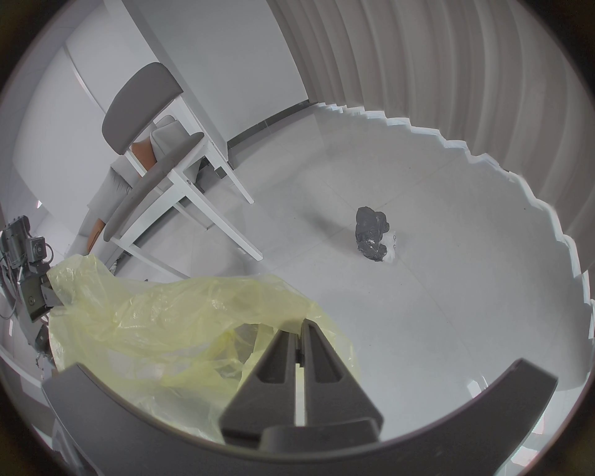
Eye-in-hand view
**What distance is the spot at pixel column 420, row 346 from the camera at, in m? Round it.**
0.28m

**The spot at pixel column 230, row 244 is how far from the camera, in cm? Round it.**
73cm

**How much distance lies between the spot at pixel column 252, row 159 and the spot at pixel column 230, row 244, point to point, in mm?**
837mm

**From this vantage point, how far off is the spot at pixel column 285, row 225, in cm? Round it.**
67cm

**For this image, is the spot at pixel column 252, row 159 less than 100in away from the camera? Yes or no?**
yes

